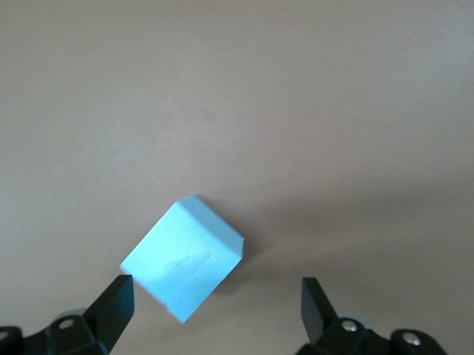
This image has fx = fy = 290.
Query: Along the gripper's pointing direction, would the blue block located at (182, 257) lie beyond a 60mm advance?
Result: no
